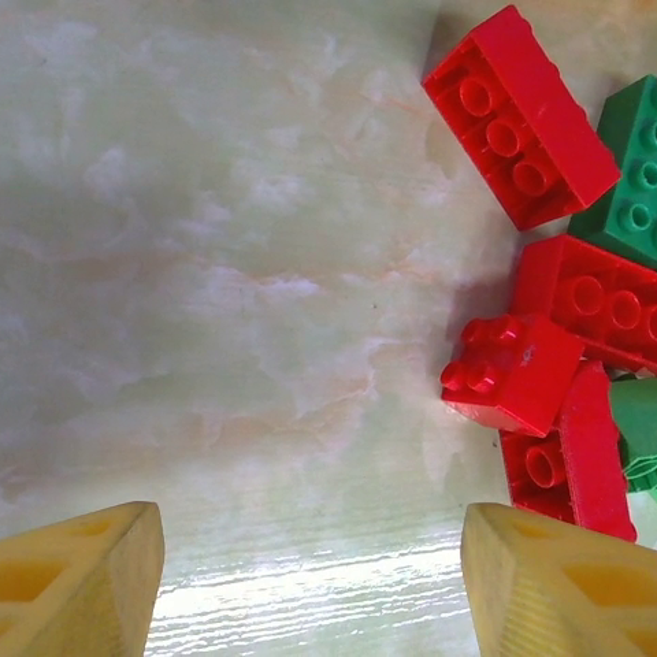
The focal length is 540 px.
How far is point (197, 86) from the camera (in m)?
0.165
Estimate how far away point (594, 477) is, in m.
0.158
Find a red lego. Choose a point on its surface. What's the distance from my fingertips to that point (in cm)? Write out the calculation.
Where the fingertips would meet: pixel (311, 496), depth: about 9.5 cm
Red lego: pixel (498, 92), depth: about 16.7 cm
Ahead = object depth - fingertip depth = 16.7 - 9.5 = 7.2 cm
Right of the fingertips: about 6.0 cm
Down from the fingertips: about -10.4 cm
Distance = sqrt(ahead^2 + right^2 + down^2) = sqrt(7.2^2 + 6.0^2 + (-10.4)^2) = 14.0 cm
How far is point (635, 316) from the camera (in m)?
0.178
